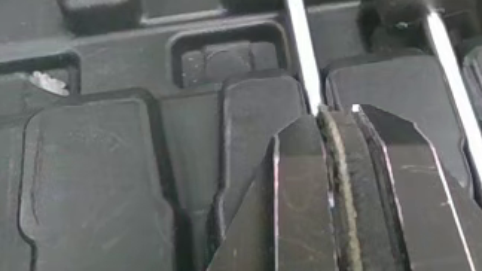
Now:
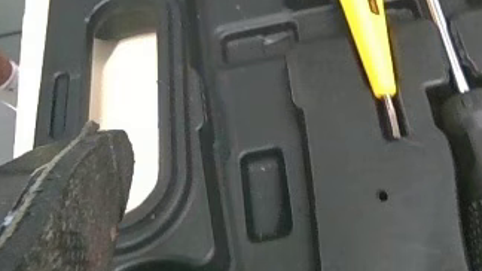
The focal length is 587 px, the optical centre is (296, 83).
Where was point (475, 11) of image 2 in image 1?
[368, 62]
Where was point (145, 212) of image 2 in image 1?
out of view
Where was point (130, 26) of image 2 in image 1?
out of view
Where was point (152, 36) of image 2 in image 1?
out of view
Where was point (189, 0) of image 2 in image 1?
out of view
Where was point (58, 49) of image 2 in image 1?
out of view
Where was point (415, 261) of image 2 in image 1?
out of view
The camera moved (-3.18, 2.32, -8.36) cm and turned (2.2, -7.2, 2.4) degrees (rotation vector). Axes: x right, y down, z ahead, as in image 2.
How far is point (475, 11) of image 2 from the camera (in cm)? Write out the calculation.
Match in image 1: (368, 62)
Lens distortion: small
Without the rotation = (368, 62) rotated by (-2.2, 7.2, -2.4) degrees = (444, 80)
Parallax in y = 80 - 11 = 69 px
Pixels from centre = 80 - 83 = -3 px
Depth = (focal length * move down - pixels from centre * move ahead) / parallax = (587 * 2.32 - (-3) * (-8.36)) / 69 = (1361.84 - 25.08) / 69 = 1336.76 / 69 = 19.4 cm
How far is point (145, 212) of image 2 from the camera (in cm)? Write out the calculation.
Match in image 1: out of view, so can't triangulate
Estimated depth ≈ 16.8 cm
